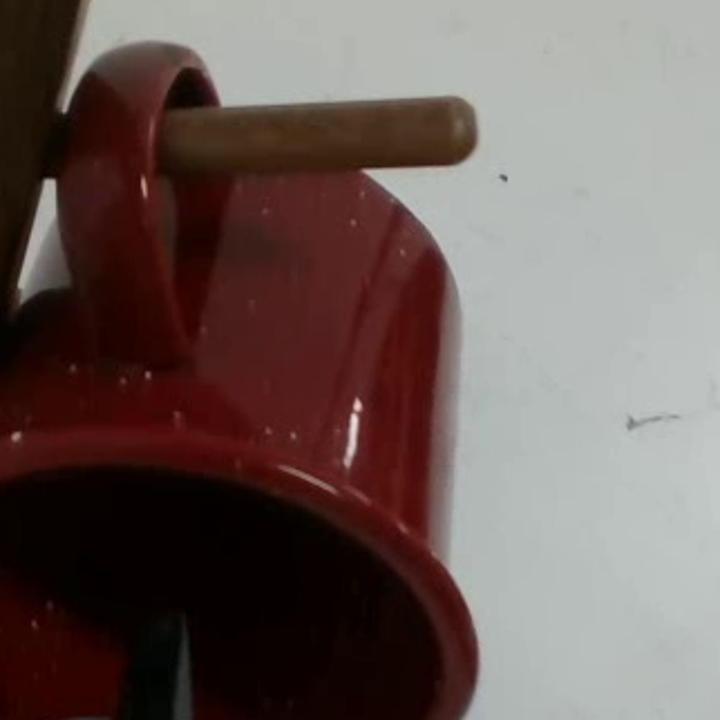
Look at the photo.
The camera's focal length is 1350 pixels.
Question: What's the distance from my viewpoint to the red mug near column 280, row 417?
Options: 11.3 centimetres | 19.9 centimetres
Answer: 19.9 centimetres

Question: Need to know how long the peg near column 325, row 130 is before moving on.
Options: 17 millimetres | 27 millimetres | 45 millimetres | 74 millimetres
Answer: 45 millimetres

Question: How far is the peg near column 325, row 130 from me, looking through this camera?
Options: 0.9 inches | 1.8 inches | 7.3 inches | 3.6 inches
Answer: 7.3 inches

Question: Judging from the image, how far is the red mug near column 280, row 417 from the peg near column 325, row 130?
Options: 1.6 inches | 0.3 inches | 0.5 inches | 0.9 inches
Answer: 1.6 inches

